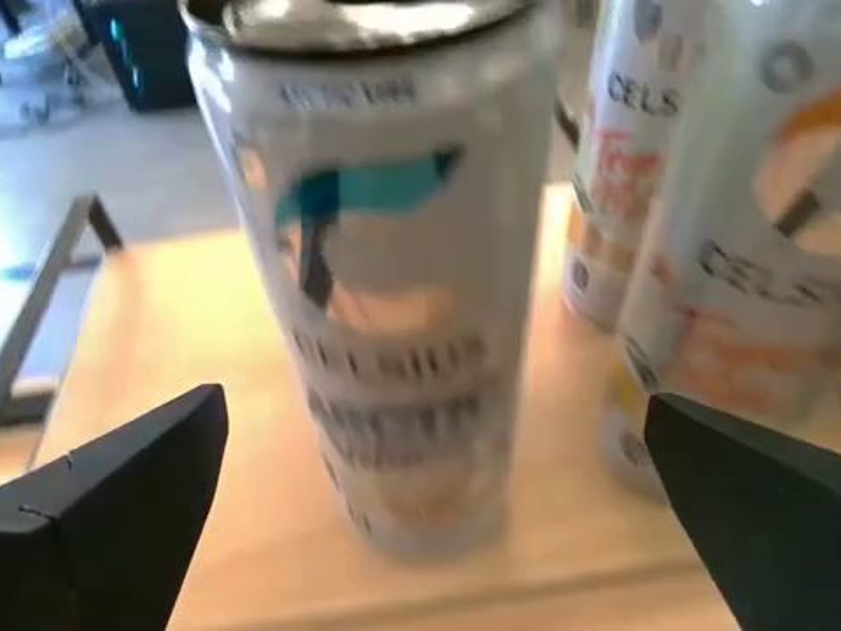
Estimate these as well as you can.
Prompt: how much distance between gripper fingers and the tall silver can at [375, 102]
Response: 0.059 m

